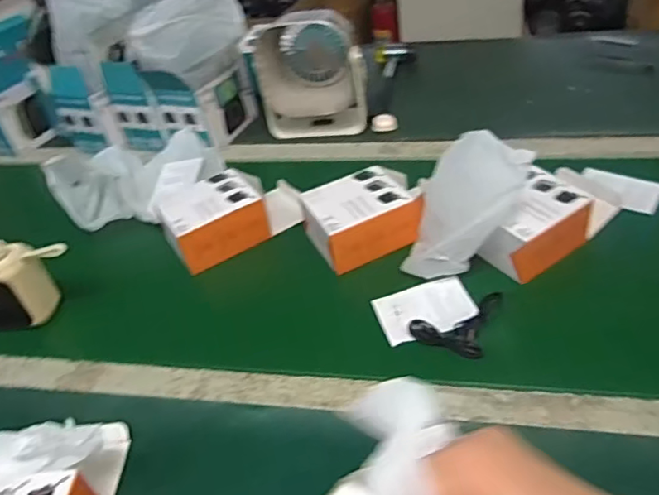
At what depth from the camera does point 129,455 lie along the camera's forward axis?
1.694 feet

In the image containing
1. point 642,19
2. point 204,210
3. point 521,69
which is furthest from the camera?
point 642,19

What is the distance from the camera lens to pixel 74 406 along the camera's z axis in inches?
22.39

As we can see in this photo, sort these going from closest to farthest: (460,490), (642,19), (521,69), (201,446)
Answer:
(460,490) → (201,446) → (521,69) → (642,19)

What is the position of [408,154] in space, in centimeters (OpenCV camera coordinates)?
(12.0, -14.1, 83.3)

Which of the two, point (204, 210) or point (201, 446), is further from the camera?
point (204, 210)

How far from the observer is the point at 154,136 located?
0.945m

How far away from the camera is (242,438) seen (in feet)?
1.713

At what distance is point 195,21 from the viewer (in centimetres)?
80.2

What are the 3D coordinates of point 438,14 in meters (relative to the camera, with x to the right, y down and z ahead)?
(0.500, -1.070, 2.505)

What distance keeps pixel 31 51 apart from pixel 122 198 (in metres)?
0.303

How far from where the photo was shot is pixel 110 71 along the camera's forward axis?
2.953 feet

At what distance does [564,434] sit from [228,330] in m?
0.426

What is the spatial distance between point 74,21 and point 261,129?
12.96 inches

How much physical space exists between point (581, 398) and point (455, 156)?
10.98 inches

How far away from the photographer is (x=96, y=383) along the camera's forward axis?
0.583 metres

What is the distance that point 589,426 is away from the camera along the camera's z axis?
1.535 ft

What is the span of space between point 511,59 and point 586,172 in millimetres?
333

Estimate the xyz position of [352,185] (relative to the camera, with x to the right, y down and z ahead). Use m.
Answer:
(0.029, -0.077, 0.691)

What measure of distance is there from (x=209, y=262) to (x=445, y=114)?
554 mm

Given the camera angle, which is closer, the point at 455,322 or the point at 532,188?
the point at 455,322

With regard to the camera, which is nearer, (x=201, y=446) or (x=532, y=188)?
(x=201, y=446)

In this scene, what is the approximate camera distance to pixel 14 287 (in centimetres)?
63.8
